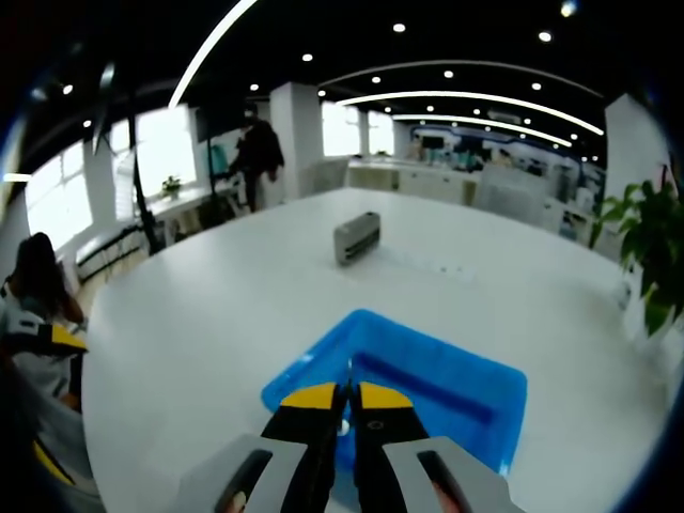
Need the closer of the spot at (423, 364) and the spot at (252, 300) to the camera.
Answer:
The spot at (423, 364), it seems.
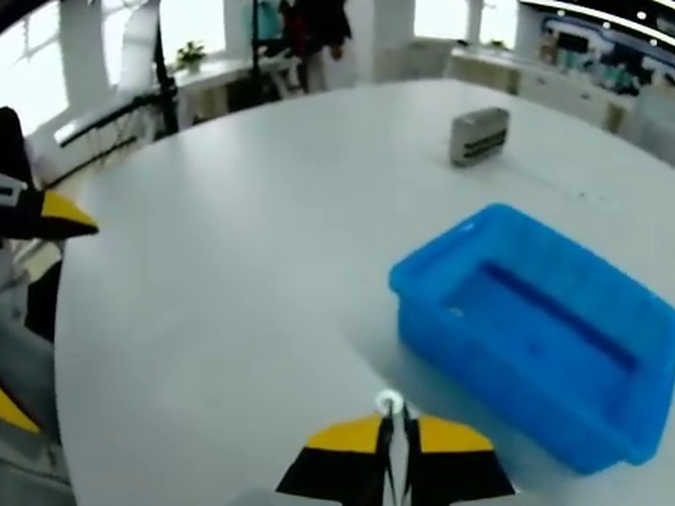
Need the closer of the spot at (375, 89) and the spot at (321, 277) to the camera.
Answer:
The spot at (321, 277), it seems.
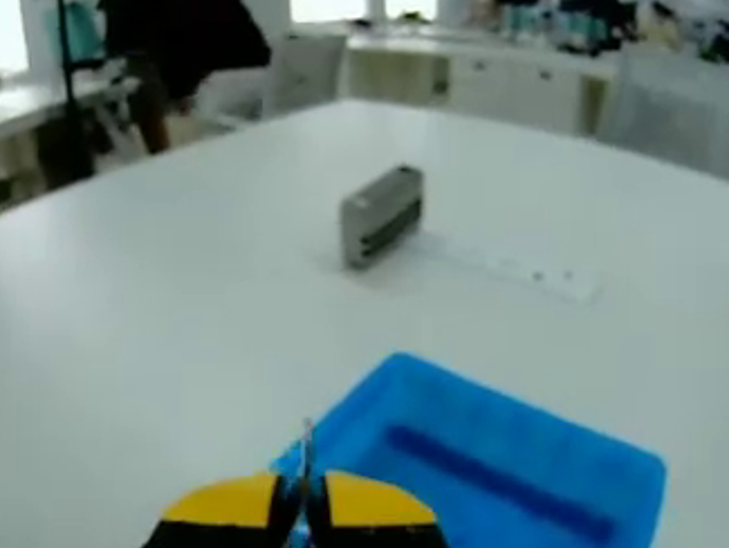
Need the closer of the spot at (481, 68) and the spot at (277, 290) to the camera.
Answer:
The spot at (277, 290), it seems.
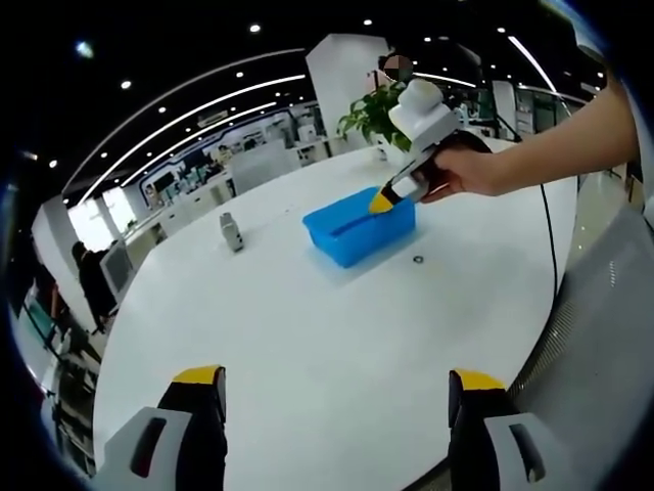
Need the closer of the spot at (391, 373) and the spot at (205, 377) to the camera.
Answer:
The spot at (205, 377), it seems.
